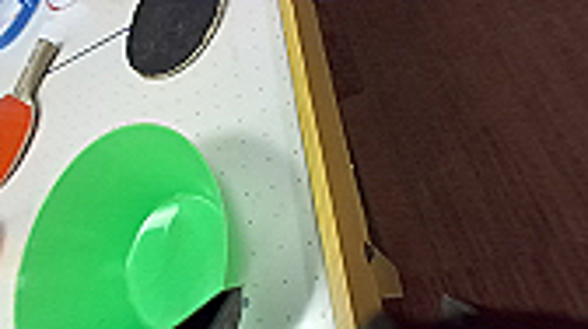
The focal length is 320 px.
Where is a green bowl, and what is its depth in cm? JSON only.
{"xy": [120, 232], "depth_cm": 28.8}
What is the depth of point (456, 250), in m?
0.839
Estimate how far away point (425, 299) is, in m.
0.827
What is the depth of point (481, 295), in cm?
78.3
